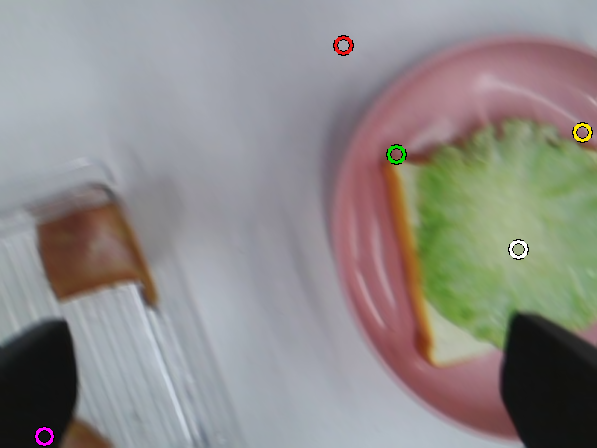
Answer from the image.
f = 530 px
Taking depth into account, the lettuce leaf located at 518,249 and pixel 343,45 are 0.145 m apart.
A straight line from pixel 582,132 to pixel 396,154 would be 0.106 m long.
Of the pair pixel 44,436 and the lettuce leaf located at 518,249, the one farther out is the lettuce leaf located at 518,249.
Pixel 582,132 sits 0.303 m from the camera.
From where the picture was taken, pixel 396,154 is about 0.294 m away.
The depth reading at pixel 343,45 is 0.296 m.
